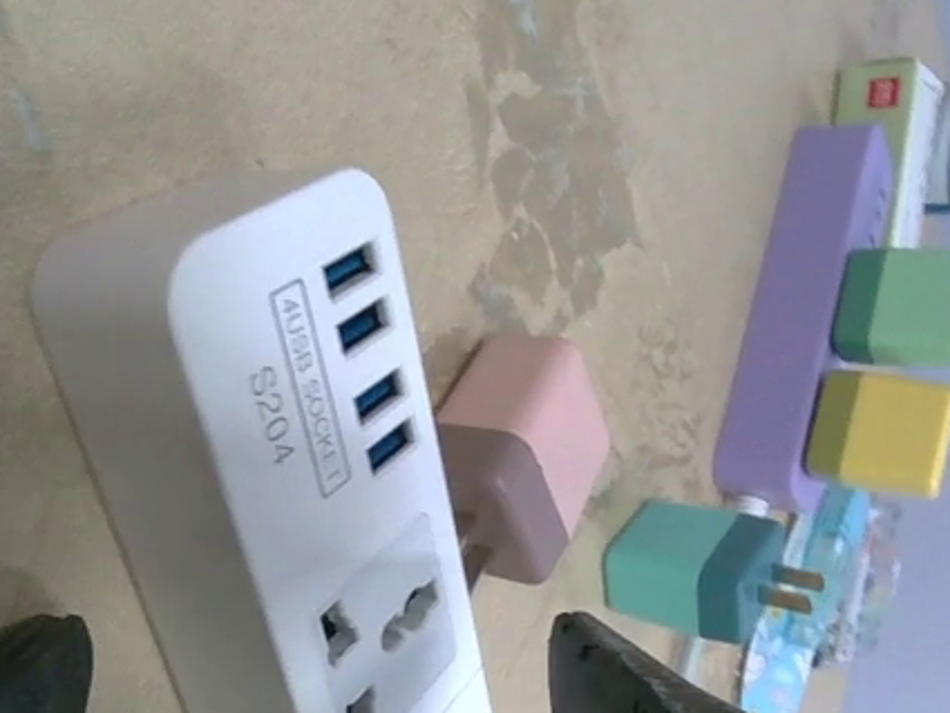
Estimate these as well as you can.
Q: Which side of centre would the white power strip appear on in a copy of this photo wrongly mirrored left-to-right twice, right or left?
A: Left
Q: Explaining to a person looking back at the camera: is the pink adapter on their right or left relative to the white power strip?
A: Left
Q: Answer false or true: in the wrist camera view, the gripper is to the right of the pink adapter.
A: False
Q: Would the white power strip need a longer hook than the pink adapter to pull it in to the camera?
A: No
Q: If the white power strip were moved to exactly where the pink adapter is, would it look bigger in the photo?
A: No
